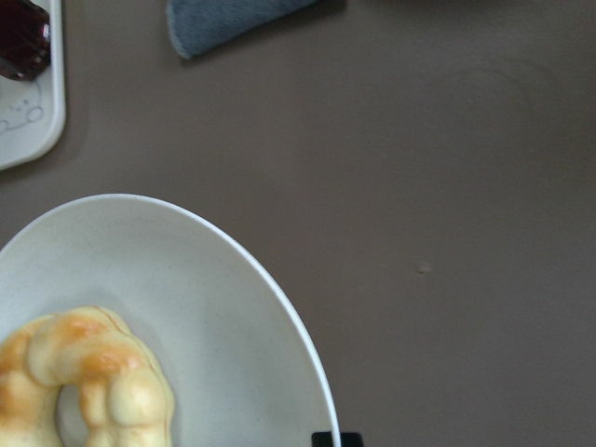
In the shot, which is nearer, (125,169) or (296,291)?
(296,291)

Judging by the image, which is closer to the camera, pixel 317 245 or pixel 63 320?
pixel 63 320

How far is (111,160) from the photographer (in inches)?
12.18

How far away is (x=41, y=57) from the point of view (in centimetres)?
33.9

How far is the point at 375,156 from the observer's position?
24.3 cm

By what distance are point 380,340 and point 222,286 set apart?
9.9cm

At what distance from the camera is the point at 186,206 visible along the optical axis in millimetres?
283

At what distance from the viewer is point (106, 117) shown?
0.310 metres

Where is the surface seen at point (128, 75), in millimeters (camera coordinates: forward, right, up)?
(312, -124, 106)

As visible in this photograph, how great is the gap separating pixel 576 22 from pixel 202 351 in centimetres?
24.0

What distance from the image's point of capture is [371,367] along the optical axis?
0.229 meters

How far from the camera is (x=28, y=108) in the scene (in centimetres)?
34.0

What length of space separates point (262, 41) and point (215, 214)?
0.381ft

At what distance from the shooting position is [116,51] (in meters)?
0.319

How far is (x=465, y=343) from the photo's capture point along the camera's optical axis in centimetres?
21.4

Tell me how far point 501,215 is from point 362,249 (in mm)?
72

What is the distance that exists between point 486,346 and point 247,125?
0.187 metres

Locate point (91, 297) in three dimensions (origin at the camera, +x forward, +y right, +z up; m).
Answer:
(0.201, -0.097, -0.035)

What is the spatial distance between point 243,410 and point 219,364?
21 mm

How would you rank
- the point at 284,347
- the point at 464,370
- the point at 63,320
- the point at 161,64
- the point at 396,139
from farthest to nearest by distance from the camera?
the point at 161,64 → the point at 396,139 → the point at 464,370 → the point at 63,320 → the point at 284,347

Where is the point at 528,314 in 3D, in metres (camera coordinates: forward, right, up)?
(0.206, 0.110, -0.044)

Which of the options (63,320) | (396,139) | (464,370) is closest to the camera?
(63,320)

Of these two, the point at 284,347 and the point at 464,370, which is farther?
the point at 464,370
